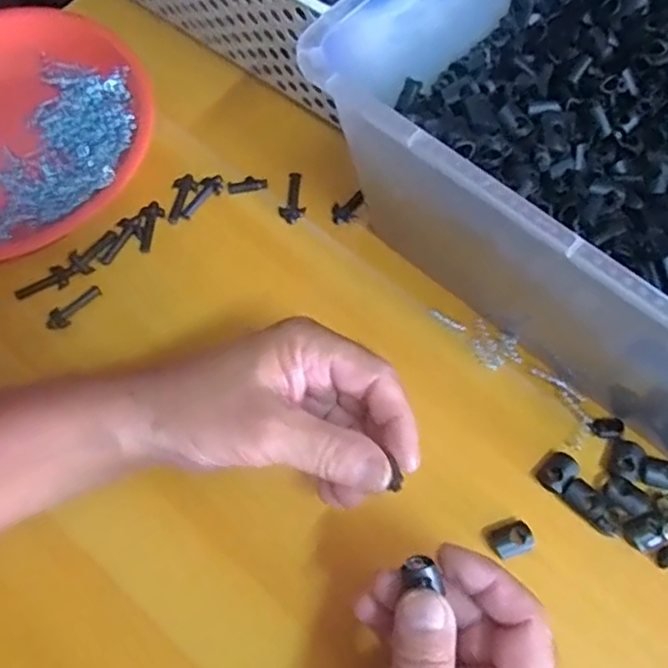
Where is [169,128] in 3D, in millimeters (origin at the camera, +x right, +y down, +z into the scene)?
(-112, -141, 459)

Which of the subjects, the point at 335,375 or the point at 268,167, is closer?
the point at 335,375

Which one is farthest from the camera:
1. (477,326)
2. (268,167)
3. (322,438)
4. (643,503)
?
(268,167)

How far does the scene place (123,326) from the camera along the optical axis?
40.4cm

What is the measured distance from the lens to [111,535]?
34.5cm

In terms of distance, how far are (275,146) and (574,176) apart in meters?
0.188

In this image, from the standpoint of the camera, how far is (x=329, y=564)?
0.345 meters

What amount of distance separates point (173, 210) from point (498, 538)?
0.900ft

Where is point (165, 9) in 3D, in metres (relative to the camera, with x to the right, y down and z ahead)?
(-0.116, -0.224, 0.464)

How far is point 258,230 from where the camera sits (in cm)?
42.2

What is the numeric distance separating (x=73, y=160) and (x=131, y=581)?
26.2 centimetres

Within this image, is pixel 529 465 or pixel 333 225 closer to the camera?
pixel 529 465

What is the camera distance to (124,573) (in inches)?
13.52

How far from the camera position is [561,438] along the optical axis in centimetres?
36.0

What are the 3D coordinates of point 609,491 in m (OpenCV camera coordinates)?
(0.142, 0.081, 0.347)

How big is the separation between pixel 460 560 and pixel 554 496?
9.0cm

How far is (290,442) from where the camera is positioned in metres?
0.290

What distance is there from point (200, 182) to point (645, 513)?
1.057ft

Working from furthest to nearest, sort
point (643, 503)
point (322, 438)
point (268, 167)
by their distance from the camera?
point (268, 167) > point (643, 503) > point (322, 438)

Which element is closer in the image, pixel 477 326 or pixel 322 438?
pixel 322 438

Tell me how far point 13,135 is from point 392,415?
0.358 metres

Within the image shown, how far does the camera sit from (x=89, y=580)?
0.344 m

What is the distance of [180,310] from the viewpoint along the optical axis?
409 mm
